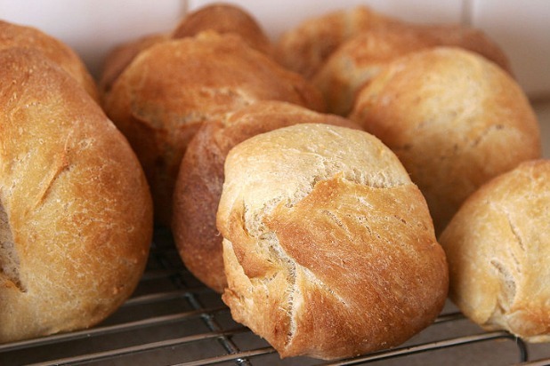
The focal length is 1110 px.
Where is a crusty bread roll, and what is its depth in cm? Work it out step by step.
Position in the image: (327, 242)
Edges: (251, 138), (399, 342)
Size in pixels = √((399 - 251)² + (342 - 138)²) = 252 px
Physical size ≈ 9.2 cm
Depth = focal length × physical size / size in pixels = 1110 × 9.2 / 252 = 40.5 cm
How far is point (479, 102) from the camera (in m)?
0.50
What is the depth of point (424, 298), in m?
0.41
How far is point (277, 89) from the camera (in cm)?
50.9
